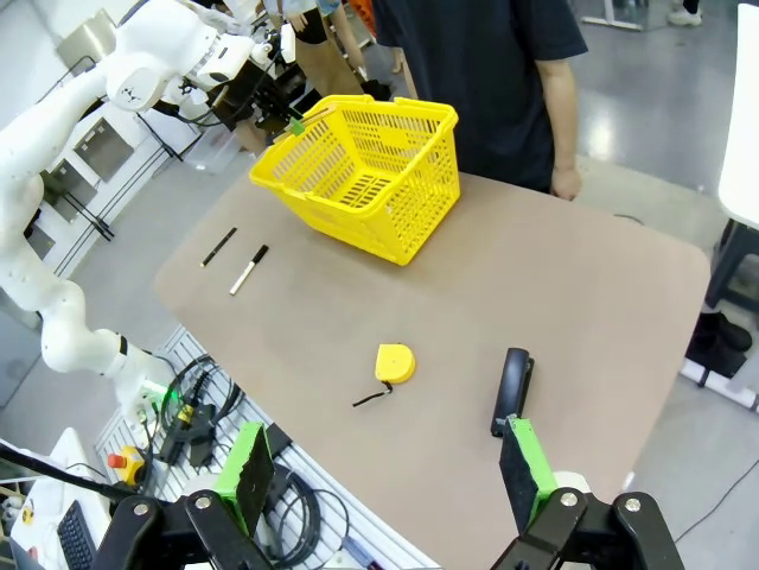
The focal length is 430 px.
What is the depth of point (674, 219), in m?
1.57
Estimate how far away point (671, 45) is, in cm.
213.2
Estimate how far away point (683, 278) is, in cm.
54.1
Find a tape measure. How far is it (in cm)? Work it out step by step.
Position in the image: (394, 362)
Endpoints: (395, 343), (395, 384)
Size in the image = 384 − 343 = 41 px
Real size ≈ 6.3 cm
Distance from the camera = focal length × real size ÷ size in the image = 430 × 6.3 ÷ 41 = 66.1 cm
